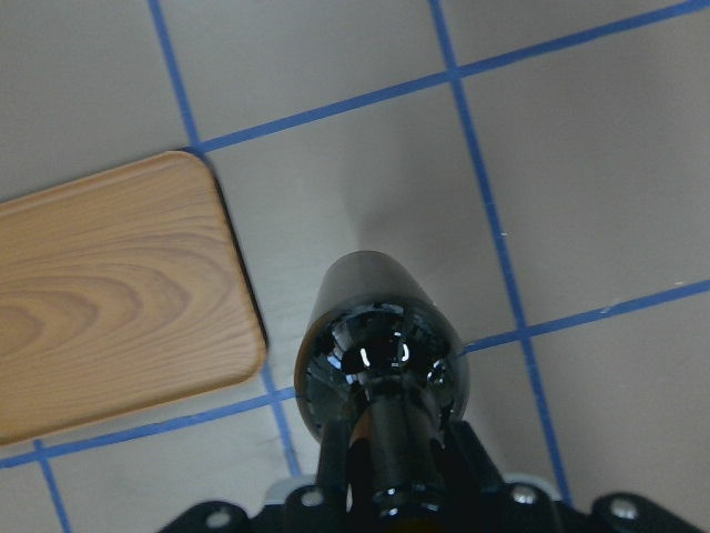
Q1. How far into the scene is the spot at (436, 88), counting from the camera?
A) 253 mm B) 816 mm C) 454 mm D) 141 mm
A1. C

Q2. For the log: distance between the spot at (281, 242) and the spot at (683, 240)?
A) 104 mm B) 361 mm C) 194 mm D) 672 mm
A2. B

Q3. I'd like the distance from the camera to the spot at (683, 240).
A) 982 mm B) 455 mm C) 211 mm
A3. B

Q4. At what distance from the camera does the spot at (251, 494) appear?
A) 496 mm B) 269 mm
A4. A

